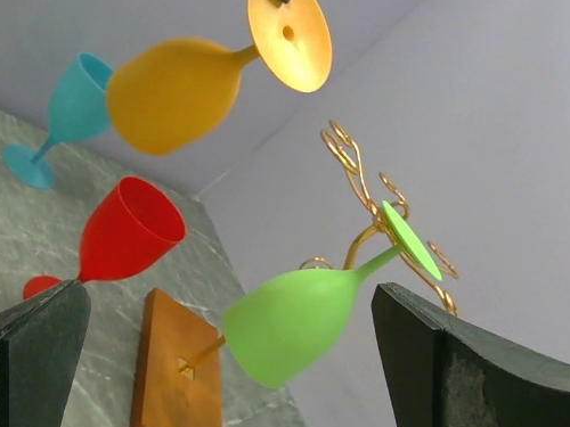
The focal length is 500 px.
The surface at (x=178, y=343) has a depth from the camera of 61.5 centimetres.
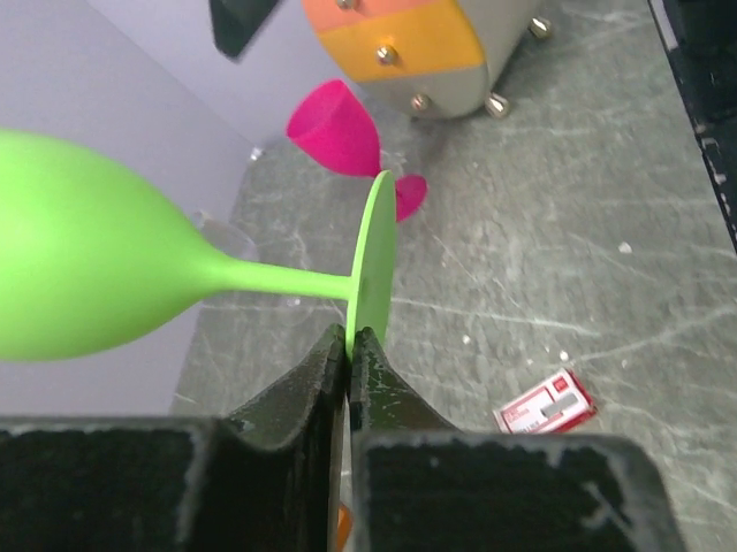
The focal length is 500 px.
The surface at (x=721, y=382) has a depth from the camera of 32.8 centimetres.
